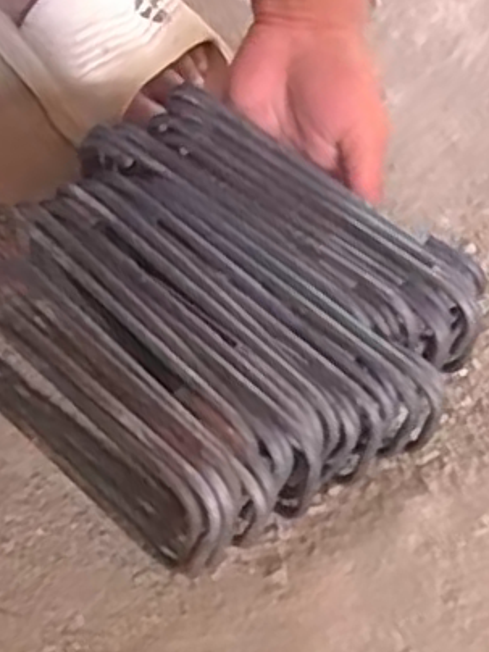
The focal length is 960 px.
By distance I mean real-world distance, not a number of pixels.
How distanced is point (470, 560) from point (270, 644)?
110 millimetres

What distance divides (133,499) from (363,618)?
0.129m

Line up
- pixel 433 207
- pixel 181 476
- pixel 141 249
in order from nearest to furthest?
pixel 181 476 → pixel 141 249 → pixel 433 207

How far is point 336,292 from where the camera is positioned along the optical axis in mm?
482

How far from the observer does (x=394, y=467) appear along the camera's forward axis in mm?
521

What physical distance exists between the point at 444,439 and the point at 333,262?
0.122 m

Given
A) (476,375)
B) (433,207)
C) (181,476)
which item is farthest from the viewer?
(433,207)

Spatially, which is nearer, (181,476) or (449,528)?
(181,476)

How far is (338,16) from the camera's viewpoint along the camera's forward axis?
0.492m

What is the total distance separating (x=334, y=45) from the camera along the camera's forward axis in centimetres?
49.8

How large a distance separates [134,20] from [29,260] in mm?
199

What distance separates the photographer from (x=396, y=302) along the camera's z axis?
0.481 meters

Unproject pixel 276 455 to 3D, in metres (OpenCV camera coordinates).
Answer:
(0.015, 0.060, 0.447)

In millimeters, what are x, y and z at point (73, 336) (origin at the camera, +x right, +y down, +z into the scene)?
(-83, 5, 459)

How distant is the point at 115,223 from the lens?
1.595ft

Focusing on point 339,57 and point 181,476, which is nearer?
point 181,476

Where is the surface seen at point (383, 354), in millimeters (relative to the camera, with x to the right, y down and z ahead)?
(67, 13, 468)

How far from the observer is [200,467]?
17.02 inches

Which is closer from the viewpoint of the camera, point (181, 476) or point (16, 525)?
point (181, 476)

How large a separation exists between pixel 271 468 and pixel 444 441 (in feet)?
0.423

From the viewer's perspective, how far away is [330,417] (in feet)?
1.497

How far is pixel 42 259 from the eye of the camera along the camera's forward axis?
0.476m

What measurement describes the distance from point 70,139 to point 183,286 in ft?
0.610
